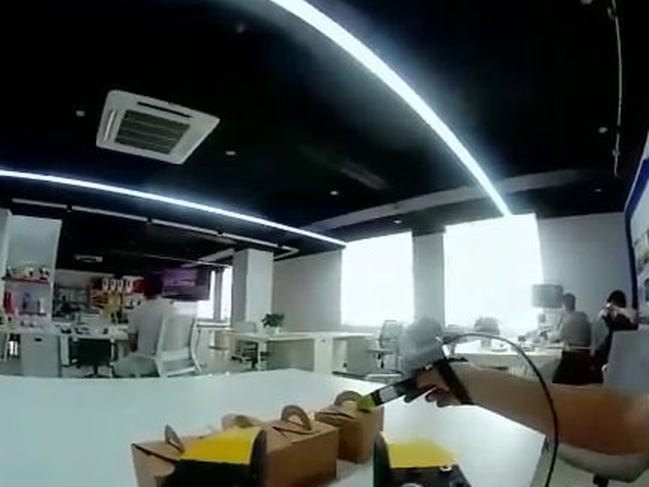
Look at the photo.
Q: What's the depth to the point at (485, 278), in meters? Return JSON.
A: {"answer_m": 4.259}
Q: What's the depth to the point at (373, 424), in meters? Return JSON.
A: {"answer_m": 0.485}
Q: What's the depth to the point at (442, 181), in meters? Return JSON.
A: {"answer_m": 3.988}
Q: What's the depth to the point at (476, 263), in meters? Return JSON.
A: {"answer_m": 4.408}
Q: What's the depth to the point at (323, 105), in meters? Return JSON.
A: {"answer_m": 2.607}
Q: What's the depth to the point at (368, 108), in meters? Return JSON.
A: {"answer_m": 2.655}
